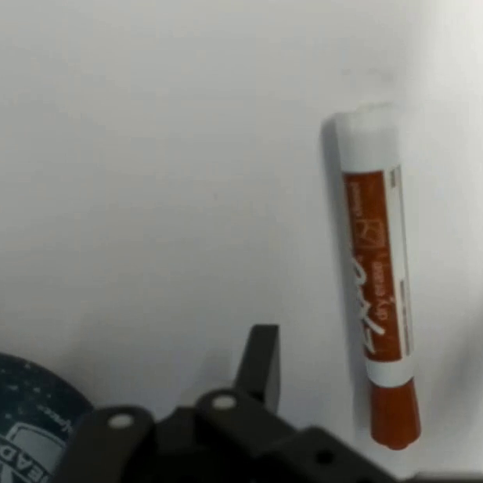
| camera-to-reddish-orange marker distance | 7.0 inches |
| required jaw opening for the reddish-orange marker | 0.7 inches |
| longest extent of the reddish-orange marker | 4.8 inches |
